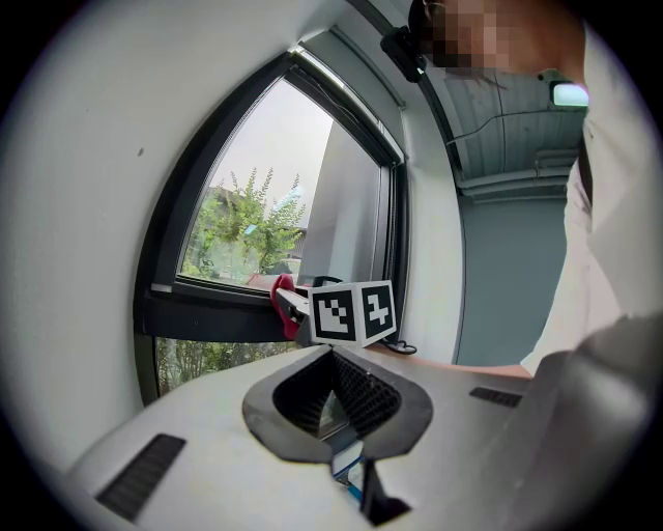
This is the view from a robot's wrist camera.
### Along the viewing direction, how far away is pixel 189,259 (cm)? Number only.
25.0

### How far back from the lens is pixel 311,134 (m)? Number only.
0.467

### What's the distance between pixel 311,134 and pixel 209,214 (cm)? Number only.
46.0

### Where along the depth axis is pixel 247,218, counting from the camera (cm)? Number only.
34.6

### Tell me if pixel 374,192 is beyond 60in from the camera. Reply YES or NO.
NO

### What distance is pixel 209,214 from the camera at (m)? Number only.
0.278

